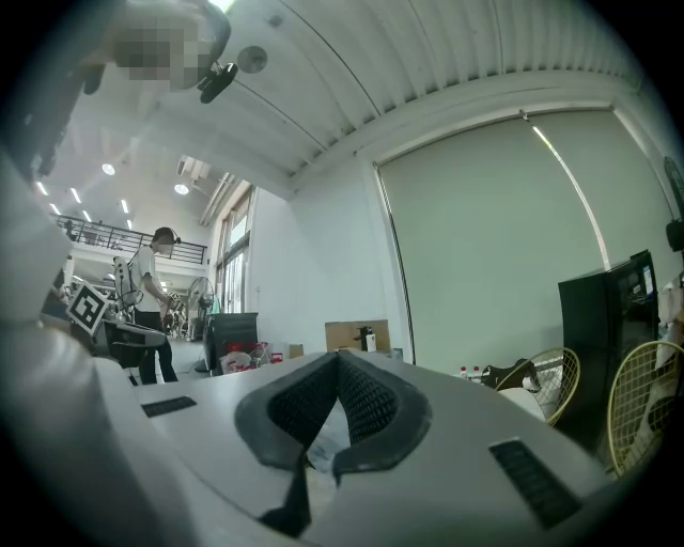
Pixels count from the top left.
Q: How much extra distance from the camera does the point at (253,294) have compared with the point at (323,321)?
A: 0.89 meters
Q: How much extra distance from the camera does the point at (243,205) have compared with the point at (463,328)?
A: 3.29 meters
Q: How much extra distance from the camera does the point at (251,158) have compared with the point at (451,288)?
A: 0.50 meters
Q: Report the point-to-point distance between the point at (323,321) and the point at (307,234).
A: 0.96 meters
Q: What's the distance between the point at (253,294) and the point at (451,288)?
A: 2.57 meters
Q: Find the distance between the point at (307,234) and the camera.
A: 1.79 meters
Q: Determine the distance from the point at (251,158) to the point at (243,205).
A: 3.31 meters
